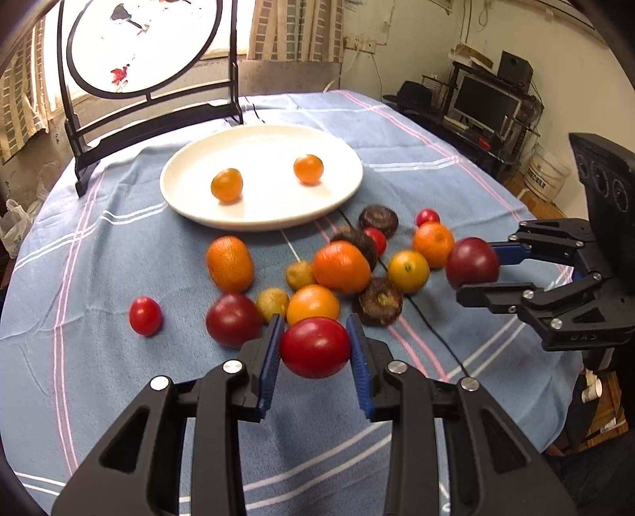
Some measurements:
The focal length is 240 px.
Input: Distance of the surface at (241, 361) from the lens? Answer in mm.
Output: ~79 mm
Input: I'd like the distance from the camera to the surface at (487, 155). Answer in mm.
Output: ~775 mm
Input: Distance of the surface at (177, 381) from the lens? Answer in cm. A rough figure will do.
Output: ~14 cm
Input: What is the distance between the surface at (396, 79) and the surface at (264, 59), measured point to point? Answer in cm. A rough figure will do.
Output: ~84 cm
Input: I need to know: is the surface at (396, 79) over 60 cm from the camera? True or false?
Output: true
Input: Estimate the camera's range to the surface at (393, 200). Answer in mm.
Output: ~297 mm
